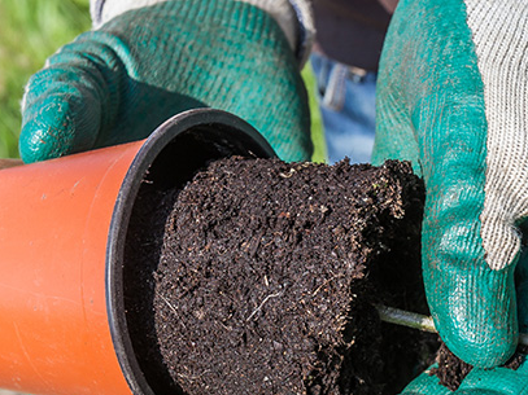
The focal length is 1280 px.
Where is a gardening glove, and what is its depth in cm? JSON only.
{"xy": [494, 162], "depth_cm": 47.8}
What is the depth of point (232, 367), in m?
0.507
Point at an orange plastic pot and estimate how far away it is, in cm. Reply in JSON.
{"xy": [60, 270], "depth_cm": 50.4}
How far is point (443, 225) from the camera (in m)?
0.478
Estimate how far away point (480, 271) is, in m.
0.479
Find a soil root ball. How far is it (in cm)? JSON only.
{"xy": [280, 293], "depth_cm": 50.0}
